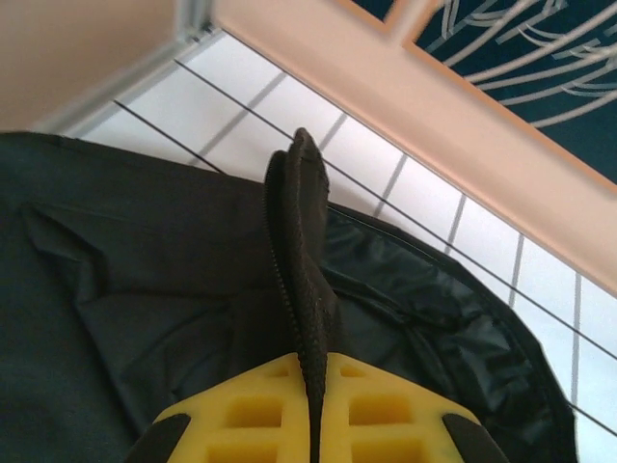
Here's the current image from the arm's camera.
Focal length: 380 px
the bag at (117, 290) camera range: 11.7 inches
measured depth of the spot at pixel (101, 262): 11.7 inches
distance the bag at (117, 290) to the spot at pixel (222, 272): 3.3 inches
nearer of the spot at pixel (222, 272) and the spot at pixel (305, 56): The spot at pixel (222, 272)
